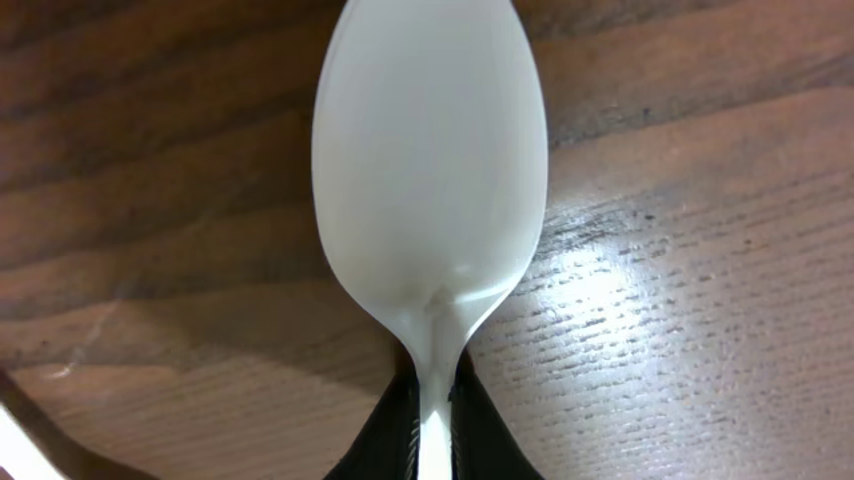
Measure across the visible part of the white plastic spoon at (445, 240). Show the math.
Physical size ≈ 3.7 cm
Opposite edges: (322, 240), (538, 240)
Size in the image = 538 - 322 = 216 px
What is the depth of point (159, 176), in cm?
7.2
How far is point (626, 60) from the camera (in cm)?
6.4
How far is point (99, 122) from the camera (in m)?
0.07
